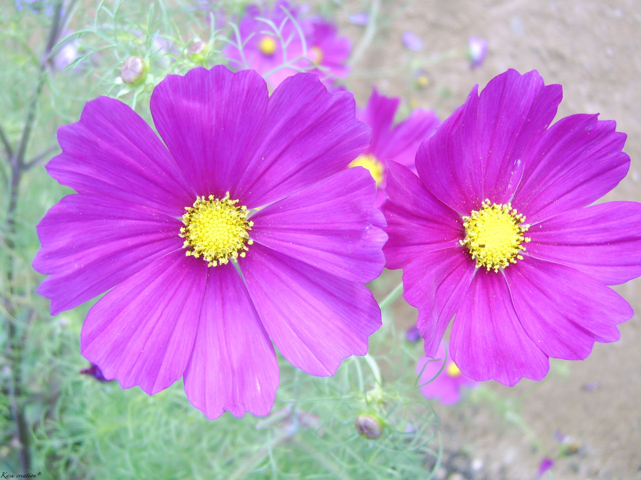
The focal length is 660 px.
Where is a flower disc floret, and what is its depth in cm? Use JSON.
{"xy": [216, 230], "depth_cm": 14.7}
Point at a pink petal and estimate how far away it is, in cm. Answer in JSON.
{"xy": [231, 352], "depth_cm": 14.2}
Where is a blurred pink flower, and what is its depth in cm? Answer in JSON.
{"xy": [444, 379], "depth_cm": 28.3}
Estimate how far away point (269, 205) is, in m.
0.150
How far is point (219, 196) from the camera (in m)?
0.149
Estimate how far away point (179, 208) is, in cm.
14.8
